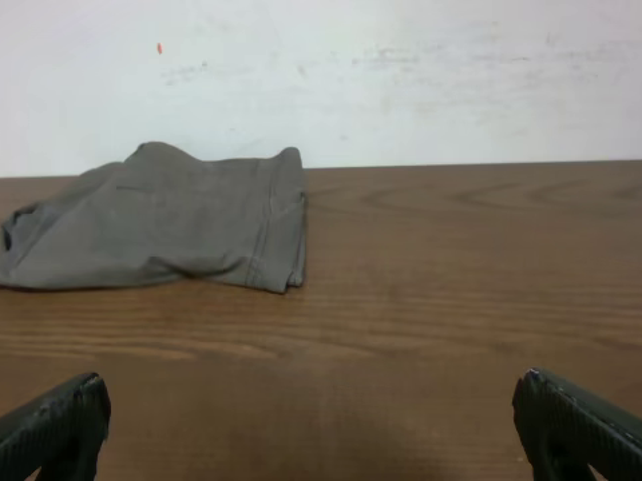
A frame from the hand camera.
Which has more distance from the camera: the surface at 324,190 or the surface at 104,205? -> The surface at 324,190
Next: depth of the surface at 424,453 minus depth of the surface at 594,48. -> Approx. -27.2 cm
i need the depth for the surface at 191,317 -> Approx. 35.8 cm
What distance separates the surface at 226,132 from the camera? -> Approx. 57.8 cm
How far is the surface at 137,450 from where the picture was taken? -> Approx. 25.8 cm
